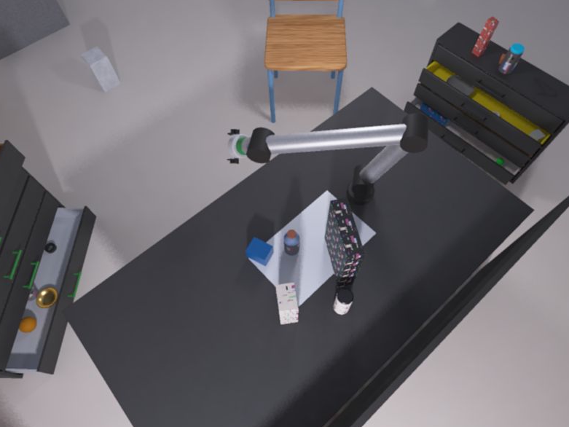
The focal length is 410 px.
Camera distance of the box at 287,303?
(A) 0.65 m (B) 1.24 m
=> (B) 1.24 m
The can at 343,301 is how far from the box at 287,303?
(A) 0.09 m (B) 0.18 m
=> (B) 0.18 m
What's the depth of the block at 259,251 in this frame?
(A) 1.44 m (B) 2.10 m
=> (A) 1.44 m
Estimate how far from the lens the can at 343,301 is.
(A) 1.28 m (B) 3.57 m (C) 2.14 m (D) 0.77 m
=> (A) 1.28 m
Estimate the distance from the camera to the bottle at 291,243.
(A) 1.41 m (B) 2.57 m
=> (A) 1.41 m
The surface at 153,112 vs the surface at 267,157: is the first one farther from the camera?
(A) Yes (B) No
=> (A) Yes
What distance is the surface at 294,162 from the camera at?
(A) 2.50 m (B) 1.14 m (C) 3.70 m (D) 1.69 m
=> (D) 1.69 m
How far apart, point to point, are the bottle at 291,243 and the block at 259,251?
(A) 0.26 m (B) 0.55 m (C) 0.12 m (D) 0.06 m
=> (C) 0.12 m
